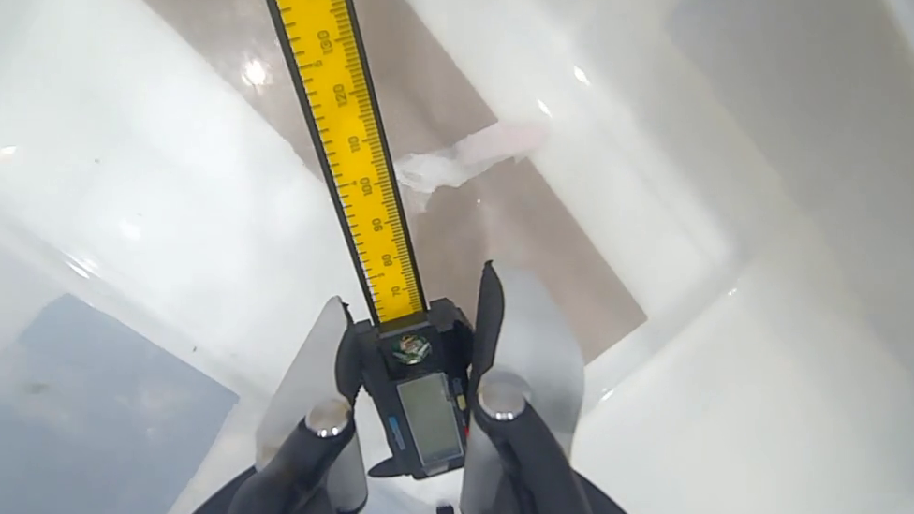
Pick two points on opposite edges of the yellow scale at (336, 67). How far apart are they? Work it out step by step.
True span ≈ 1.5 cm
Edges: (294, 81), (364, 59)
Span in pixels = √((364 - 294)² + (81 - 59)²) = 73 px
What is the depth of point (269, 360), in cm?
17.8
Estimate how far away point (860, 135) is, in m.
0.15
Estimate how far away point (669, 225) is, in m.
0.16
